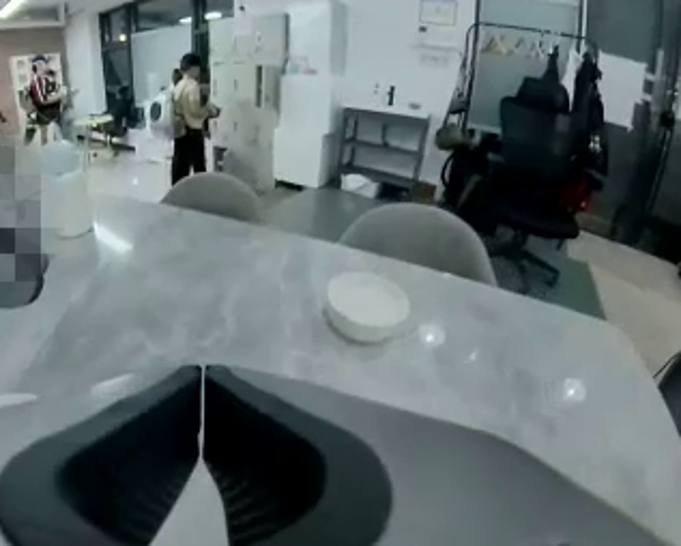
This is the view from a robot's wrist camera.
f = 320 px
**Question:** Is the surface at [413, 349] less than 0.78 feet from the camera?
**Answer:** no

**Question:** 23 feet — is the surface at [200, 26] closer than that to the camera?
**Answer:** yes

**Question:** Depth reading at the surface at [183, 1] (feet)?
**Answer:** 9.8 feet from the camera.

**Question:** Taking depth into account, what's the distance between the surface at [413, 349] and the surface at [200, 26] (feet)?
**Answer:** Looks like 15.0 feet.

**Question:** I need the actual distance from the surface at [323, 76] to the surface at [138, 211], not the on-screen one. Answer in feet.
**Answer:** 8.3 feet

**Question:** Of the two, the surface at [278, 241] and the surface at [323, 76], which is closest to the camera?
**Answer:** Should be the surface at [278, 241].

